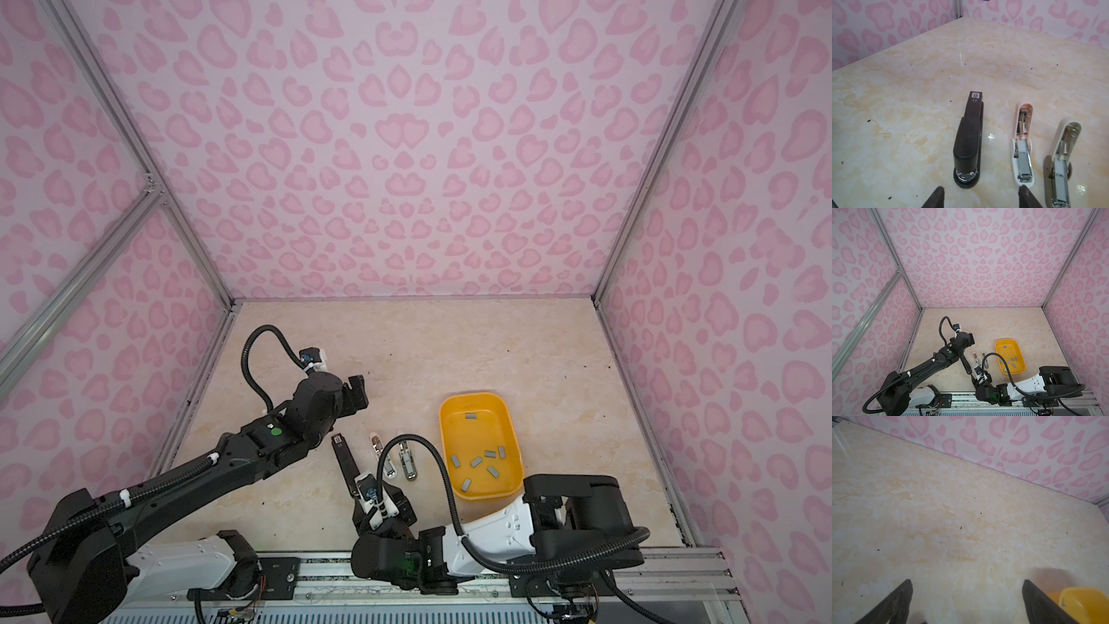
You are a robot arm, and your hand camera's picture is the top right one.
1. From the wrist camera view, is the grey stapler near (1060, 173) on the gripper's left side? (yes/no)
No
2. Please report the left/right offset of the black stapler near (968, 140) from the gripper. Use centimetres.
1.2 cm to the left
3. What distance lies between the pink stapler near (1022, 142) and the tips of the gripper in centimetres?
12.3 cm
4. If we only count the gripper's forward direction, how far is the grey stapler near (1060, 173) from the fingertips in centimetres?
6.1 cm
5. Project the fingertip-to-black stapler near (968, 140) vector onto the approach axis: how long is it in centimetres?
6.2 cm
